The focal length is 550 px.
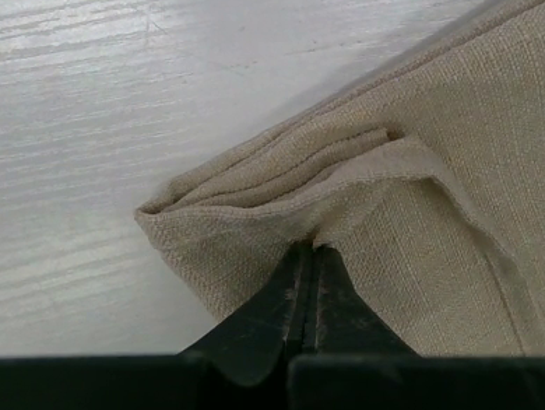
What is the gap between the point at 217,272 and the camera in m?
0.15

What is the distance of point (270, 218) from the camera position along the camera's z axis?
136 millimetres

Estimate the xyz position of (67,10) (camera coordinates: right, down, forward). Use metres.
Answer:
(-0.047, -0.045, 0.133)

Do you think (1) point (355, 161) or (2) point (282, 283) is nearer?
(2) point (282, 283)

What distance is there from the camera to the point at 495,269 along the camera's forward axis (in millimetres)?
156

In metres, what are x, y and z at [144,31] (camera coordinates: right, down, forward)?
(-0.030, -0.042, 0.135)

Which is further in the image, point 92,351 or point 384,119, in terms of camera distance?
point 92,351

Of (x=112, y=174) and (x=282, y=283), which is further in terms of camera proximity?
(x=112, y=174)

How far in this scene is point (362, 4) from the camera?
5.31 inches

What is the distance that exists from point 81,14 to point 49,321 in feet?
0.27

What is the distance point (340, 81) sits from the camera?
0.463ft

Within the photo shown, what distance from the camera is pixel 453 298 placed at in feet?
0.52

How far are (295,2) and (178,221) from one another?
0.06 metres

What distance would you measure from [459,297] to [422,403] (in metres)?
0.14

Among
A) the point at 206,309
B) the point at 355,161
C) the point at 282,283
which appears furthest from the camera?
the point at 206,309

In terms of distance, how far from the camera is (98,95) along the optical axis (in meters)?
0.14

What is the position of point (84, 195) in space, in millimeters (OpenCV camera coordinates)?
(-48, -3, 148)

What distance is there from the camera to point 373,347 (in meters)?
0.08

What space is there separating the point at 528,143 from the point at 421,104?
3.4 cm

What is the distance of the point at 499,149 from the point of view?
143mm

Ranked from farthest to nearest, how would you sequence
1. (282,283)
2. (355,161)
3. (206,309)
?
(206,309) → (355,161) → (282,283)

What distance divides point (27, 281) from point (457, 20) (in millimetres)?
134

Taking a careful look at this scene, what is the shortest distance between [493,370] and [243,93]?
0.12 m
